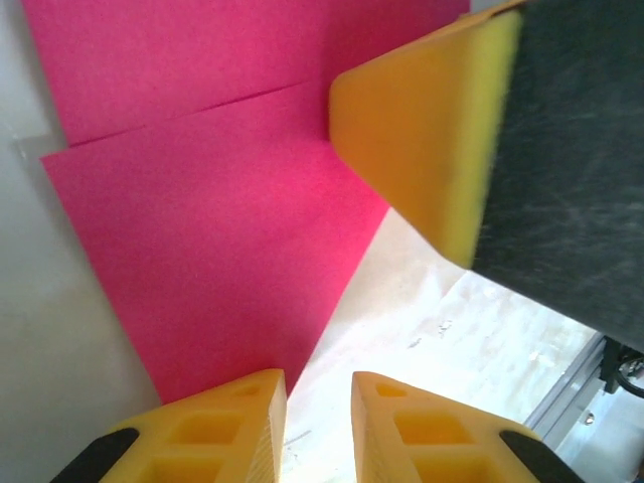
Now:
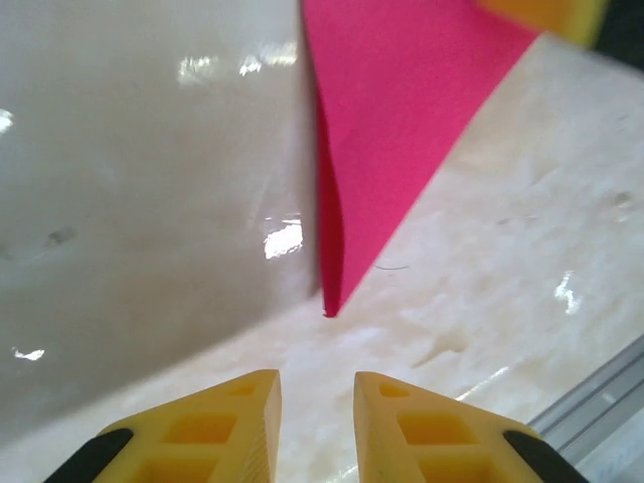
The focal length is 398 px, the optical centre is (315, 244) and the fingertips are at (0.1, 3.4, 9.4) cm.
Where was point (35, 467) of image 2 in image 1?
out of view
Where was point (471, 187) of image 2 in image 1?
[373, 326]
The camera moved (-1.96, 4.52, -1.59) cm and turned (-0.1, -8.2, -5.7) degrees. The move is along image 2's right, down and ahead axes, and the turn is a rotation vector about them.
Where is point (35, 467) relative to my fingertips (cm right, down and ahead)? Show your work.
Match in image 1: out of view, so can't triangulate
Depth by eye ≈ 9.5 cm
Right of the camera ≈ -6.8 cm
Down from the camera ≈ 5.4 cm
From the fingertips = (right, down, depth) - fingertips = (-6.8, 5.4, 9.5) - (0.1, 3.4, 9.4) = (-6.9, 2.0, 0.1) cm
Is that point where the fingertips would close? no
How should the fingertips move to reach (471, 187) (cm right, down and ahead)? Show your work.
Match in image 1: (373, 326)
Lens distortion: small
With the camera's turn undone = (373, 326) rotated by (0.1, 8.2, 5.7) degrees = (424, 336)
Parallax in y = 336 - 187 = 149 px
Pixels from centre = 336 - 244 = 92 px
Depth = (focal length × move down - pixels from centre × move ahead) / parallax = (398 × 4.52 - 92 × (-1.59)) / 149 = (1798.96 - (-146.28)) / 149 = 1945.24 / 149 = 13.1 cm
Right of the camera = (x - centre x) × depth / focal length = (471 - 315) × 13.1 / 398 = 5.1 cm
Down from the camera = (y - centre y) × depth / focal length = (187 - 244) × 13.1 / 398 = -1.9 cm
From the fingertips = (right, down, depth) - fingertips = (5.1, -1.9, 13.1) - (0.1, 3.4, 9.4) = (5.0, -5.3, 3.7) cm
Is that point where the fingertips would close? no
